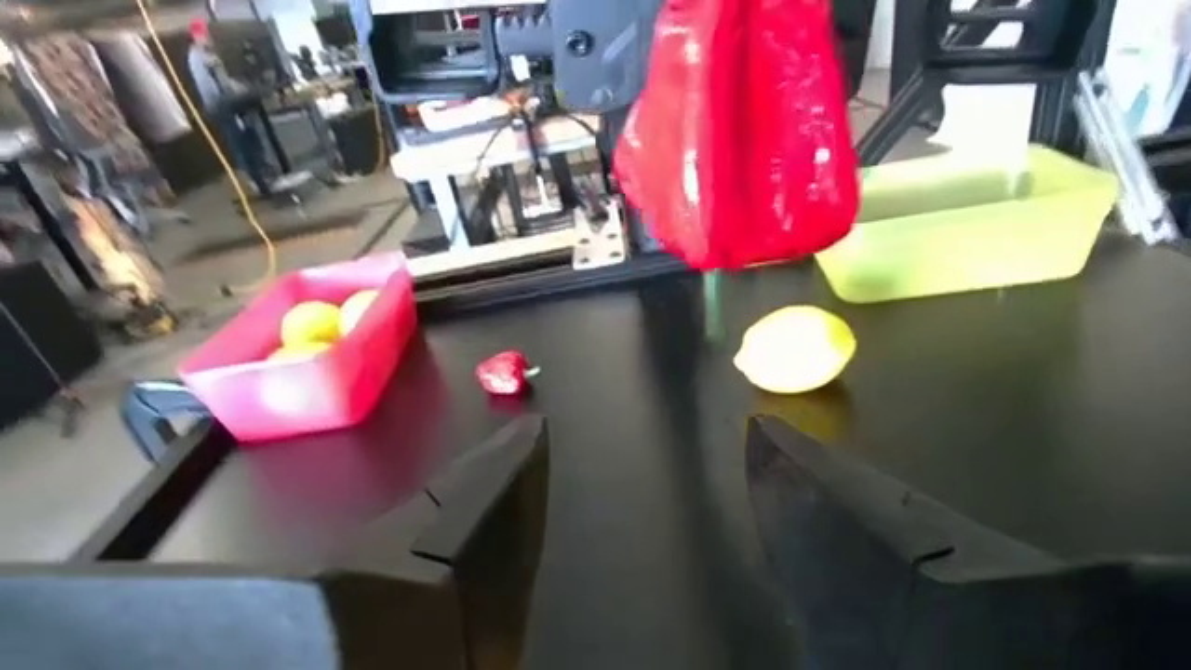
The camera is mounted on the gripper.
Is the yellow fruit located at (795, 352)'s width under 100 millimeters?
yes
